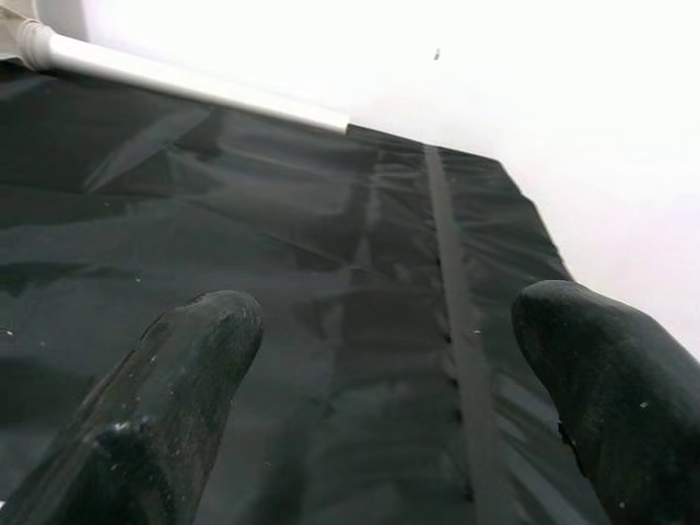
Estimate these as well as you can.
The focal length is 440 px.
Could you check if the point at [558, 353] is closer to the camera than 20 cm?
Yes
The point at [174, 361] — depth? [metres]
0.066 m
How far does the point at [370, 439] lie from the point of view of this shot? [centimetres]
18.8 cm
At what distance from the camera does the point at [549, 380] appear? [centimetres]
8.7 cm
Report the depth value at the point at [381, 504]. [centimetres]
16.5 cm
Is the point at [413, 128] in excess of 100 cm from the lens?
No
